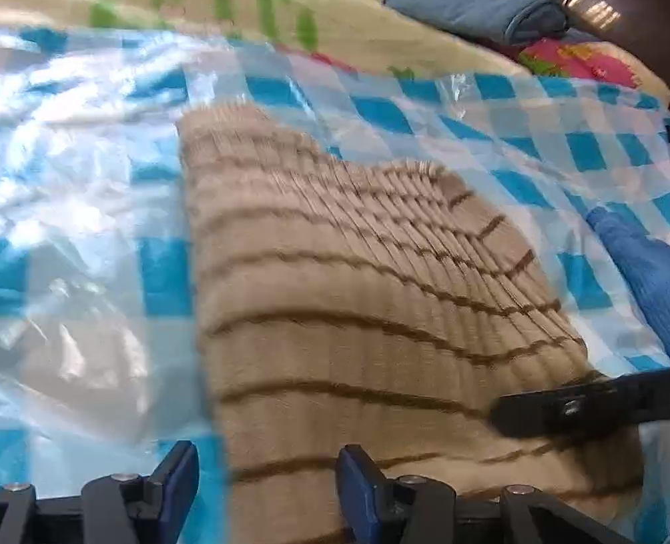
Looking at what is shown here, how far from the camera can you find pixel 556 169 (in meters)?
0.58

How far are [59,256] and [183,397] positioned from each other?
0.10m

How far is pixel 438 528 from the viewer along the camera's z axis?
78 mm

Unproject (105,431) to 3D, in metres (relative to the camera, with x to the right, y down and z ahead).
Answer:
(-0.088, 0.060, 0.170)

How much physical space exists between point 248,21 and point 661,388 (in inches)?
22.80

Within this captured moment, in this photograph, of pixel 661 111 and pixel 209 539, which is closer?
pixel 209 539

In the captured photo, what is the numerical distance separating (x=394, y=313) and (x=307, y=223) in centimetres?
6.0

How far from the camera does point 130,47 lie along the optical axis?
0.42 metres

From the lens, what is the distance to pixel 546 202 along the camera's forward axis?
466 mm

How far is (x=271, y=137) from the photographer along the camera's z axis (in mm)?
287

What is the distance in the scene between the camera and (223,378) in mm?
173

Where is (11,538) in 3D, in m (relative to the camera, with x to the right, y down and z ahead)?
(-0.052, 0.043, 0.059)

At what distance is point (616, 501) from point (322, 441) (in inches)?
5.41

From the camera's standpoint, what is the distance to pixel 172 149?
32.1 cm

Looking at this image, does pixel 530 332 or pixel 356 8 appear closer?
pixel 530 332

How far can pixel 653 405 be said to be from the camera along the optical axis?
152 mm

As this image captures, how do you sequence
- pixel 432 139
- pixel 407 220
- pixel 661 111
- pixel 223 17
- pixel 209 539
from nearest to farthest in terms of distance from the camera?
pixel 209 539 < pixel 407 220 < pixel 432 139 < pixel 223 17 < pixel 661 111

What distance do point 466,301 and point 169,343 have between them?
5.36 inches

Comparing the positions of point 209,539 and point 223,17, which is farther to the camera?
point 223,17

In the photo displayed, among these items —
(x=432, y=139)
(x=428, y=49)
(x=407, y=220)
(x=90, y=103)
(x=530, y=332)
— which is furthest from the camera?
(x=428, y=49)

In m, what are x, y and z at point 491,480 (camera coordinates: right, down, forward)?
(0.058, 0.072, 0.159)

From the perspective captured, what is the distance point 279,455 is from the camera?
15.6 cm

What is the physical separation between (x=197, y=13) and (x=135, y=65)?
0.20 meters
